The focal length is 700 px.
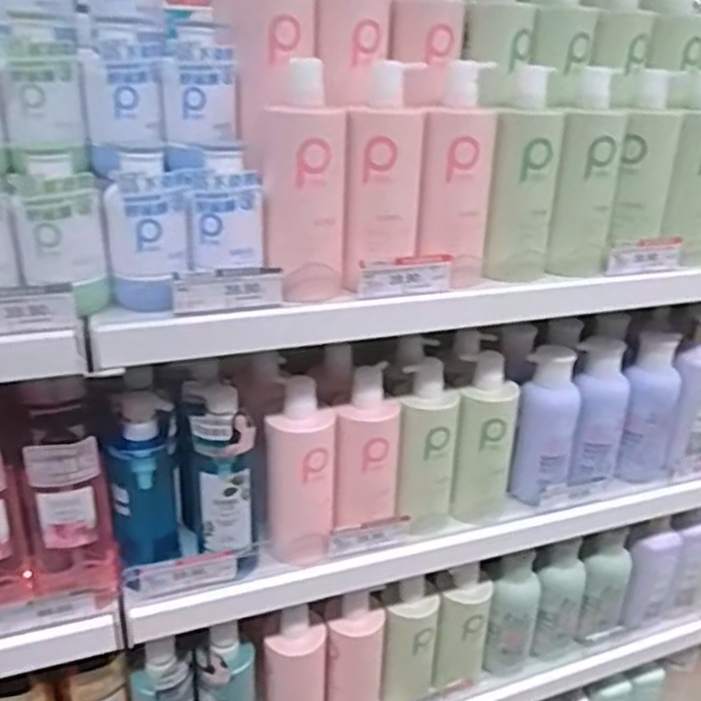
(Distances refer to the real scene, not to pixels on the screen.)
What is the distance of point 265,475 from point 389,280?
0.259 m

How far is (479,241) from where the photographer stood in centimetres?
74.1

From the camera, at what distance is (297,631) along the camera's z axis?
2.867 ft

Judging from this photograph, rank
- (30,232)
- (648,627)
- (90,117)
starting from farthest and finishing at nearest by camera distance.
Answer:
(648,627), (90,117), (30,232)

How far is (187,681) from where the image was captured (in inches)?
31.75

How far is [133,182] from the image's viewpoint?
23.47 inches

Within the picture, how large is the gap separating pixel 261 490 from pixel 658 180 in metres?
0.571

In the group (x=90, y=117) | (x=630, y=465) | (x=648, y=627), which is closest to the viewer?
(x=90, y=117)

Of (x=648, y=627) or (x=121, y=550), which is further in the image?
(x=648, y=627)

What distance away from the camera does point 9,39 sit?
2.041 feet

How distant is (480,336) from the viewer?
91.8cm

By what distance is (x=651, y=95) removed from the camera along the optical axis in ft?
2.600

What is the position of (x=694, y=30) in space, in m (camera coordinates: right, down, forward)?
(0.408, -0.380, 0.835)

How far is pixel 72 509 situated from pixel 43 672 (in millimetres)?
215

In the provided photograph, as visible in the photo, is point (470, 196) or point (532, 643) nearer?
point (470, 196)

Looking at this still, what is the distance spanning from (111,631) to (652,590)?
31.63 inches

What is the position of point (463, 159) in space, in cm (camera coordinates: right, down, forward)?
(11.2, -18.8, 69.4)

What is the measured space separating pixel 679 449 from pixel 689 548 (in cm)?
21.1

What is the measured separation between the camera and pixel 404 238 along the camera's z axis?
0.716 m

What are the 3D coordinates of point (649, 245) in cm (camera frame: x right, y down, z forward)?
(34.4, -12.2, 81.2)

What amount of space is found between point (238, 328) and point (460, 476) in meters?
0.373

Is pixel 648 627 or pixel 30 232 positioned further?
pixel 648 627

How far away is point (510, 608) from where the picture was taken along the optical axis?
0.991 meters
